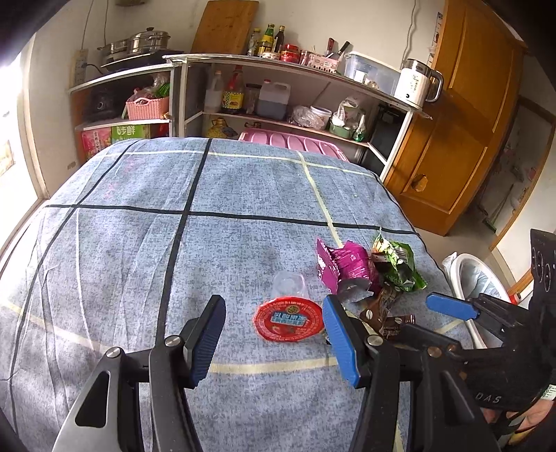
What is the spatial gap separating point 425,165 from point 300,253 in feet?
4.12

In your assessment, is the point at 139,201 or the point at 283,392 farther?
the point at 139,201

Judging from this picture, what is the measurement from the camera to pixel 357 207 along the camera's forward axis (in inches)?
11.43

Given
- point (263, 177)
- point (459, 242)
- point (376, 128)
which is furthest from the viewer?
point (459, 242)

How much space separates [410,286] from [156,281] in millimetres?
232

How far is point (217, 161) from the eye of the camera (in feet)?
1.02

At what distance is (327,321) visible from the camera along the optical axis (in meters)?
0.11

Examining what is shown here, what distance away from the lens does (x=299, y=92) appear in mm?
1023

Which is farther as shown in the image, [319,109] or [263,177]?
[319,109]

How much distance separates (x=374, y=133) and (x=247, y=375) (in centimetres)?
136.2

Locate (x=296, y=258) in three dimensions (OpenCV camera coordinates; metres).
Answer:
(0.020, 0.015, 0.203)

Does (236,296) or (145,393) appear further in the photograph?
(236,296)

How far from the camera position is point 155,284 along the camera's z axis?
154 mm

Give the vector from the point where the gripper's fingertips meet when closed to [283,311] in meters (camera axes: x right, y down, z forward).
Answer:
(0.005, 0.008, -0.001)

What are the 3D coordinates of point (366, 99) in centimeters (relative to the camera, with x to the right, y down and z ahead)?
(55.7, -87.8, 100.1)

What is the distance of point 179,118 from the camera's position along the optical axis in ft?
2.50

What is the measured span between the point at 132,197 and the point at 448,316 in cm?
41.1

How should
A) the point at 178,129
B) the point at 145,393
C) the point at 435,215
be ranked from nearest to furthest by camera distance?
1. the point at 145,393
2. the point at 178,129
3. the point at 435,215

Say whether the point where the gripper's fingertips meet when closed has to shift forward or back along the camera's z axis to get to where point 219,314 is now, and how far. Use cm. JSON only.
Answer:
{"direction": "back", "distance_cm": 2.6}

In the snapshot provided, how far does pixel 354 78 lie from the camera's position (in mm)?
670

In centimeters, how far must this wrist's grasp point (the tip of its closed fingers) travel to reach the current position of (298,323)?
2.4

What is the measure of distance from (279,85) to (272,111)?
6.24 inches

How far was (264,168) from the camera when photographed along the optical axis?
0.32 metres

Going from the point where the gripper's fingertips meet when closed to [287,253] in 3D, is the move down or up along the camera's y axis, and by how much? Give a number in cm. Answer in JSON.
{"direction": "up", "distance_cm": 2.5}

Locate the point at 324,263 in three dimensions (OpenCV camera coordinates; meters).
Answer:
(0.042, 0.018, 0.183)

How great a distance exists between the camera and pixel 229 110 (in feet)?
3.26

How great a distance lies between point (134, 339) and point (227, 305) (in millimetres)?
79
